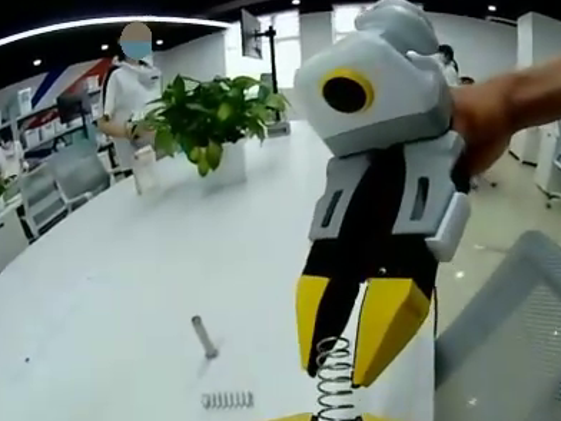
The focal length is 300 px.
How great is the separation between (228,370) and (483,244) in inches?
82.83

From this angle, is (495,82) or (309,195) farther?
(309,195)

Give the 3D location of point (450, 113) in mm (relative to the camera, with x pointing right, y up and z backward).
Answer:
(89, 58, -143)

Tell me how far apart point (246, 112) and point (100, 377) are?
0.643 metres

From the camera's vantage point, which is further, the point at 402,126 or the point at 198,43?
the point at 198,43

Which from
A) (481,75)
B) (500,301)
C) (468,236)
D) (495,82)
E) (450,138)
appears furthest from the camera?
(481,75)

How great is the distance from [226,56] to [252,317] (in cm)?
628.1

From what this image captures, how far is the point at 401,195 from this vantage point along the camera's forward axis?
0.157 meters

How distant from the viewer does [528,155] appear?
3404mm

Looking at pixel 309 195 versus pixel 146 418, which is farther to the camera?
pixel 309 195

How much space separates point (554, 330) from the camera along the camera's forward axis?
15.2 centimetres

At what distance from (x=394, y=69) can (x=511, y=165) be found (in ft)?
15.391

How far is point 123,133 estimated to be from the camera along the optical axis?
4.467 feet

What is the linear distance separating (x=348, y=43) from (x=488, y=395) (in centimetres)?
31.1

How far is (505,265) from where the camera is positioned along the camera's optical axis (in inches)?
8.59

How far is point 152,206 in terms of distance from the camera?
81.6cm

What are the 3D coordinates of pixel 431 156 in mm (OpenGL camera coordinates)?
(74, 30, -138)

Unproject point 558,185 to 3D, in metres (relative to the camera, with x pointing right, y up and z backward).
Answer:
(2.869, 0.472, -2.219)

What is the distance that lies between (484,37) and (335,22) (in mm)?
2590

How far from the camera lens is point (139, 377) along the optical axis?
0.294 meters

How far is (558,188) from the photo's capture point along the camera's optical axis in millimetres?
2227

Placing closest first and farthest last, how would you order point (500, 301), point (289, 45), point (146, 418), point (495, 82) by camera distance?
point (495, 82), point (500, 301), point (146, 418), point (289, 45)

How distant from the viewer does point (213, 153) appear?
0.759 meters
